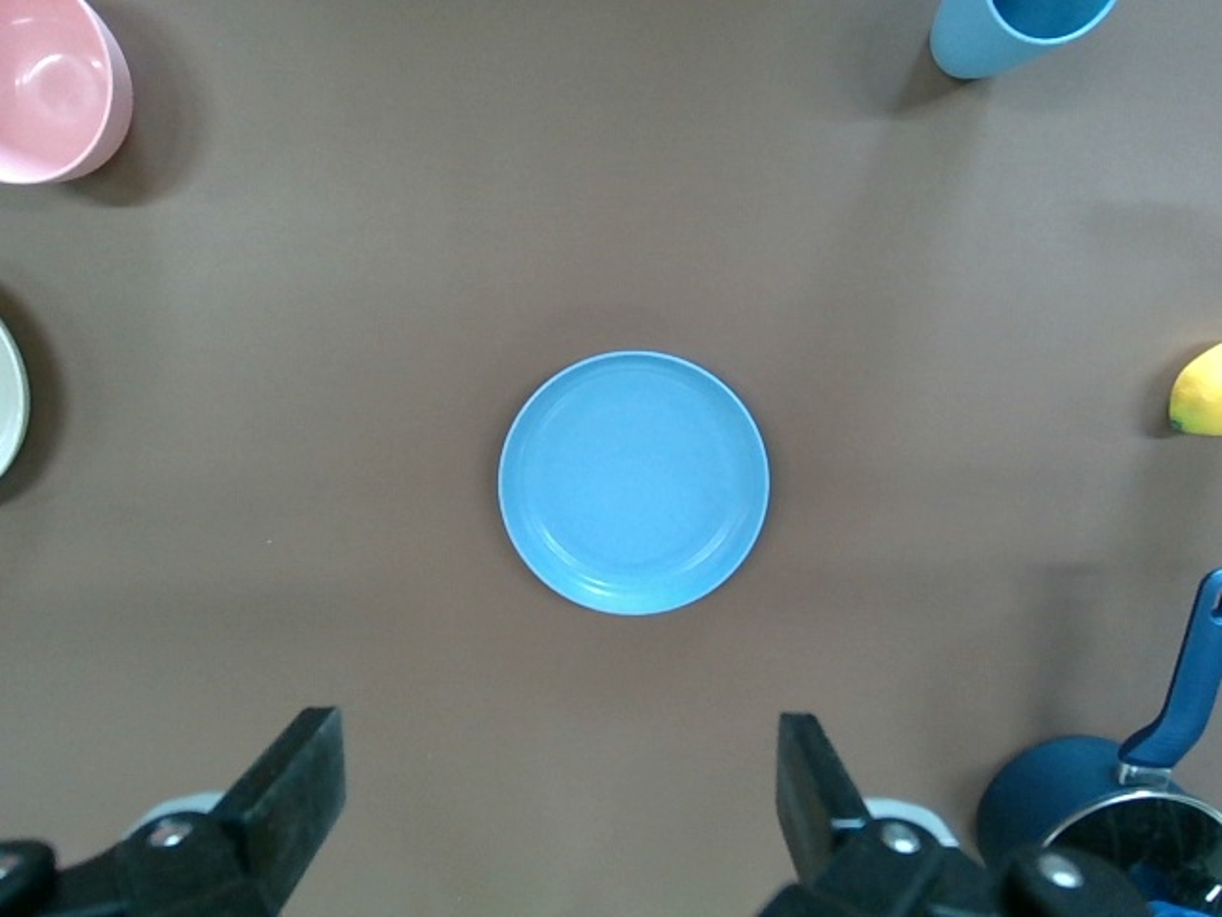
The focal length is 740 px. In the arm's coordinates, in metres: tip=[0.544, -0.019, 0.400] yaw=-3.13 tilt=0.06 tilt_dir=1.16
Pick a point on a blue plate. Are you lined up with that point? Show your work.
Blue plate: at (634, 459)
Going straight down, the gripper lands at: (608, 453)
Gap right in the picture ~ 0.020 m
Gap up in the picture ~ -0.005 m
Picture right, in the arm's axes = (cos(yaw), sin(yaw)) = (cos(-3.13), sin(-3.13)) = (-1.000, -0.012)
Picture up, in the arm's axes = (-sin(yaw), cos(yaw)) = (0.012, -1.000)
Move = gap right * picture right + gap up * picture up = 0.020 * (-1.000, -0.012) + (-0.005) * (0.012, -1.000) = (-0.020, 0.005) m
New position = tip + move = (0.544, -0.019) + (-0.020, 0.005) = (0.524, -0.014) m
Distance to move = sqrt((-0.020)**2 + 0.005**2) = 0.021 m
Lined up (within 0.02 m)? 0.021 >= 0.02, so no
